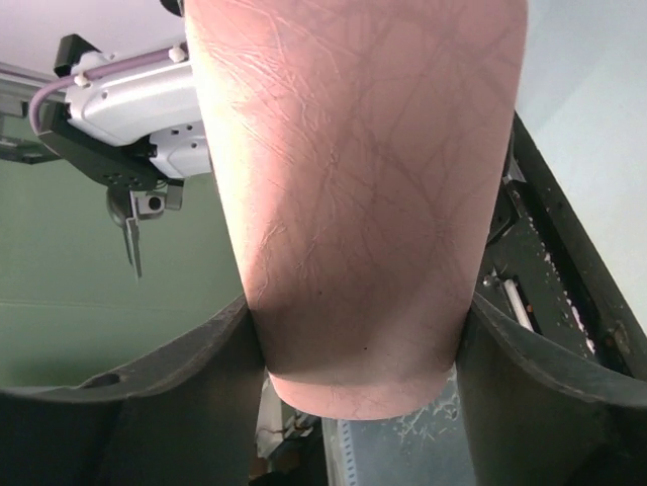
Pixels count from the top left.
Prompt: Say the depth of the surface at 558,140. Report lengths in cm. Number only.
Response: 37.2

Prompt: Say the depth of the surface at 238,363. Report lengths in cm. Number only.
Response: 10.7

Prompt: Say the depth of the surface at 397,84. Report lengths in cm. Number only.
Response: 8.0

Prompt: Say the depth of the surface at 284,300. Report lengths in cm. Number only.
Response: 11.2

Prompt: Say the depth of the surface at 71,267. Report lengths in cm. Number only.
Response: 126.6

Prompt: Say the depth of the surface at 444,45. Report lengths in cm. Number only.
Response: 7.6

